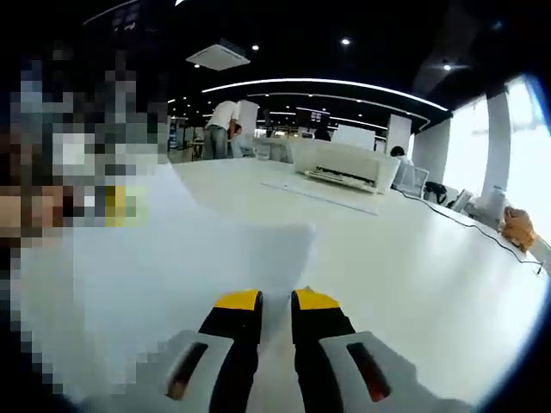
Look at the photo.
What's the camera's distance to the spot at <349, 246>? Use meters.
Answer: 0.210 m
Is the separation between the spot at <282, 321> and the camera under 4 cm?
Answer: no
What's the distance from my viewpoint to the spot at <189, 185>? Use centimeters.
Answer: 38.1 cm
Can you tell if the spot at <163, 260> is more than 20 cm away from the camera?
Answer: no
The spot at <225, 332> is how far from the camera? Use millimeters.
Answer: 61 mm
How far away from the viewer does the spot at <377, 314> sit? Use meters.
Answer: 0.108 m
